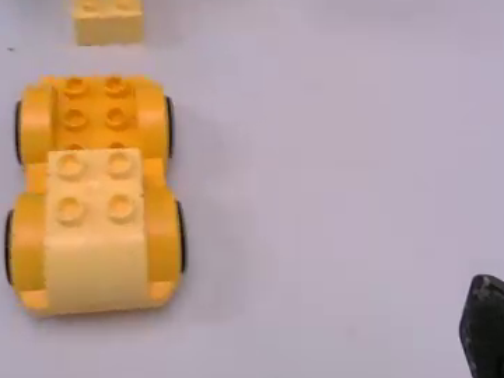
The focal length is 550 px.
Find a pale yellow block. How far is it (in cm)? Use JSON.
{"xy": [97, 252], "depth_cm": 17.1}
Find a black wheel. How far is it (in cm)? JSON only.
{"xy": [7, 266], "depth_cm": 18.4}
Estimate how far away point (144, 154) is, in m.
0.211
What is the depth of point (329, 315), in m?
0.203
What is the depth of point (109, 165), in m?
0.185
